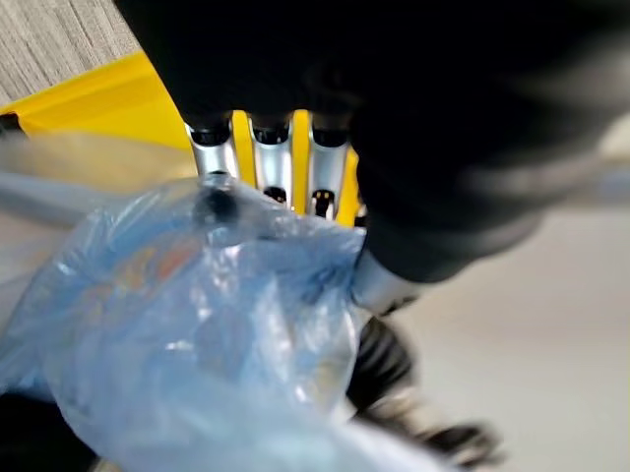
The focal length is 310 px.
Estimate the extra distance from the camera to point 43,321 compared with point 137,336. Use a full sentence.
Point 43,321 sits deeper in the scene than point 137,336, by 0.9 inches.
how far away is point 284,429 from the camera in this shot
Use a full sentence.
The camera is separated from point 284,429 by 3.8 inches.
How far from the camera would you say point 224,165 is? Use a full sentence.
The depth of point 224,165 is 5.1 inches.
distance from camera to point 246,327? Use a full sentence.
As far as I can tell, point 246,327 is 3.6 inches from the camera.
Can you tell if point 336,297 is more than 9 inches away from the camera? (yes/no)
No
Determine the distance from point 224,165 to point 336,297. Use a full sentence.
The estimated distance from point 336,297 to point 224,165 is 3.0 inches.
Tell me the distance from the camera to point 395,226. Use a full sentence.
In camera coordinates, point 395,226 has a depth of 2.7 inches.
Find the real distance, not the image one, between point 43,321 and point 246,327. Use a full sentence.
distance from point 43,321 to point 246,327 is roughly 3.5 inches
